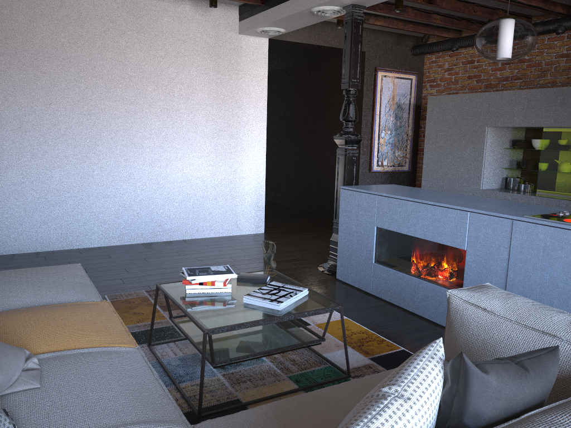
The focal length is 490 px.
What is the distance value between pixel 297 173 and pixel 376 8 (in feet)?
11.8

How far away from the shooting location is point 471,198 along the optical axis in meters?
3.63

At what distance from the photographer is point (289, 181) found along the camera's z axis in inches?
344

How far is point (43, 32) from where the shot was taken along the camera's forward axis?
15.8 ft

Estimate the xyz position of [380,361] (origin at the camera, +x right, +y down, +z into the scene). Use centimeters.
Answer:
(54, 82, 281)

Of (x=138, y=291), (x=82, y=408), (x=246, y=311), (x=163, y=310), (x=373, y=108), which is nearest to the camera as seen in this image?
(x=82, y=408)

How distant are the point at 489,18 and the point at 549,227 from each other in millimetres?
3754

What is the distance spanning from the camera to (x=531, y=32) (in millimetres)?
2887

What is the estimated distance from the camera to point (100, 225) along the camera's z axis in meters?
5.37

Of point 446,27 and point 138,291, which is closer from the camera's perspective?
point 138,291

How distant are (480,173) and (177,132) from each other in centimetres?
353

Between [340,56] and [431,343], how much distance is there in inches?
257

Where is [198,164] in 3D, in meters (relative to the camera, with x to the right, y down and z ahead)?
(-1.03, -0.62, 5.82)

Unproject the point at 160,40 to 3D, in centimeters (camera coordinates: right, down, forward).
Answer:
(-136, -193, 538)

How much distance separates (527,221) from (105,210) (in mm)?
4217

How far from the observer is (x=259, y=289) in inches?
105

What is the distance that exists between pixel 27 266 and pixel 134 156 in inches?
63.2

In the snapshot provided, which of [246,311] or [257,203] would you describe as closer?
[246,311]

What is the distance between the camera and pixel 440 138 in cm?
624

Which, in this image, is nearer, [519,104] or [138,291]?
[138,291]

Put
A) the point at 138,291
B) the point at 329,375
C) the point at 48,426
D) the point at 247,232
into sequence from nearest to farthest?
the point at 48,426 < the point at 329,375 < the point at 138,291 < the point at 247,232

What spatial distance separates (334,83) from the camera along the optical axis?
742cm

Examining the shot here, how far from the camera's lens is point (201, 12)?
5558mm
